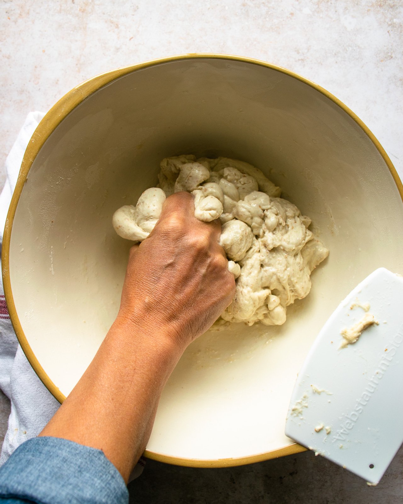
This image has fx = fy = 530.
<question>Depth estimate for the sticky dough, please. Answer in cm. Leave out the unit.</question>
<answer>42.3</answer>
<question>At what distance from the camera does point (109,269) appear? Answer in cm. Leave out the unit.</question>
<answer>45.3</answer>
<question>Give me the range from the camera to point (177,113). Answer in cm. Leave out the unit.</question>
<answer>41.6</answer>
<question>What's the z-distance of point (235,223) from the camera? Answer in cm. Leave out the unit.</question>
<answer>42.5</answer>
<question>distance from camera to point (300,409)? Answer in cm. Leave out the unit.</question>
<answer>36.7</answer>
